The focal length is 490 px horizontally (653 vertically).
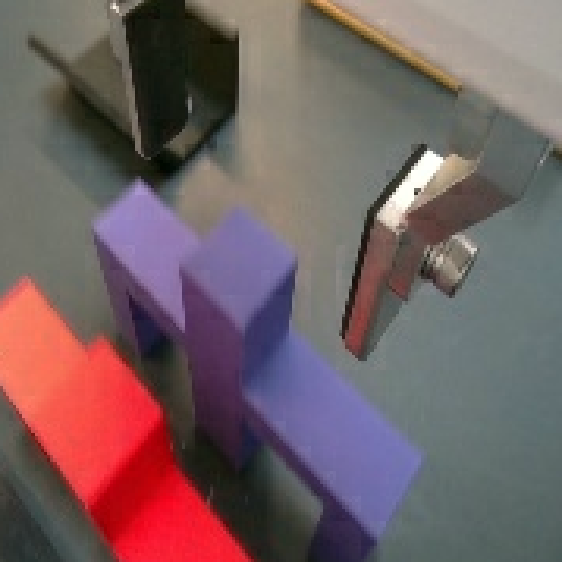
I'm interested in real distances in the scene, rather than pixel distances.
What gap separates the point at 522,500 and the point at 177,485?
0.176 m

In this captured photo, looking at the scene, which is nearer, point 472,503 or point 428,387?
point 472,503

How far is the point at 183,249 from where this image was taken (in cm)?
21.6

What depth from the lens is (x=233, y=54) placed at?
325mm

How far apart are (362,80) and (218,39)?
0.390 ft

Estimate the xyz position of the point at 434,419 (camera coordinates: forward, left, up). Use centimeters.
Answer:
(26.3, -8.0, -5.5)

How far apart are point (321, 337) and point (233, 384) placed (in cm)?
10.1

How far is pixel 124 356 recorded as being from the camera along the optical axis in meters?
0.265

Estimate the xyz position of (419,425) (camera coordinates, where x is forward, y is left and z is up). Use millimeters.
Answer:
(261, -71, -57)

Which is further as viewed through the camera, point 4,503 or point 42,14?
point 42,14

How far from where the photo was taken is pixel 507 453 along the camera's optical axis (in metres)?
0.258

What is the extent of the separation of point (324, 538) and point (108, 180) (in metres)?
0.224

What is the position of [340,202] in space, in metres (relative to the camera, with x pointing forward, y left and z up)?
(0.328, -0.038, 0.038)

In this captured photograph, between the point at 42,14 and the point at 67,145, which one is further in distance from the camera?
the point at 42,14

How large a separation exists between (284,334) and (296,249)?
0.375 ft

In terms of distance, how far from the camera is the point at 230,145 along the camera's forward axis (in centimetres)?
34.5

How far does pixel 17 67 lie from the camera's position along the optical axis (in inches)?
14.57

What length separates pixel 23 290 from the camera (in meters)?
0.199

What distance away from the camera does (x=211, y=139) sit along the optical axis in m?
0.347

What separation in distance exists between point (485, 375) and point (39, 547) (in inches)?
9.24

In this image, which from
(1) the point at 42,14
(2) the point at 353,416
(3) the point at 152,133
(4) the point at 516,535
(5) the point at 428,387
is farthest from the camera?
(1) the point at 42,14

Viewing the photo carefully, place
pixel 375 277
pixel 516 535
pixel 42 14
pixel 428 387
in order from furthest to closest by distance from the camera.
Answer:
pixel 42 14, pixel 428 387, pixel 516 535, pixel 375 277

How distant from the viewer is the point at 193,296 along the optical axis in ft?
0.571
